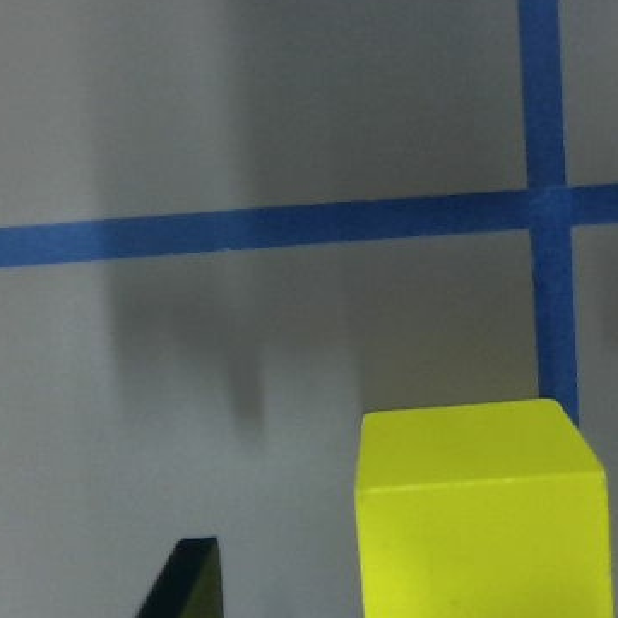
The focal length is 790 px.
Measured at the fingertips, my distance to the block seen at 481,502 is 0.5 in.
